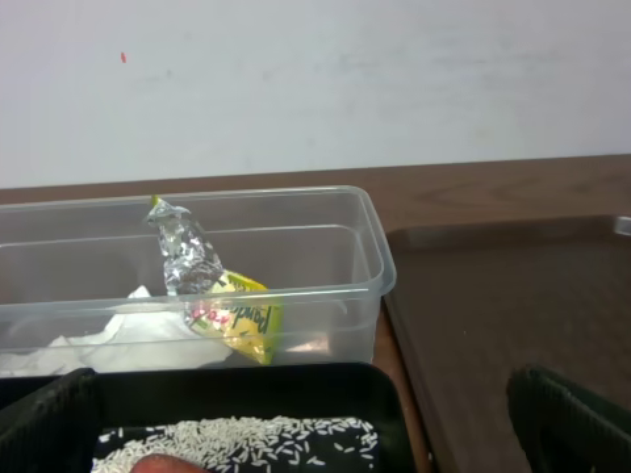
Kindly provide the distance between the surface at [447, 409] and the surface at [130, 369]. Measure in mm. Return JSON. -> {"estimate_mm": 208}
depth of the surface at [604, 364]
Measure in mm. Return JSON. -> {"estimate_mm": 300}
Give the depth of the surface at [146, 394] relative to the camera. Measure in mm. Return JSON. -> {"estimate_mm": 260}
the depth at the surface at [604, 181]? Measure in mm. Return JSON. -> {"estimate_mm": 557}
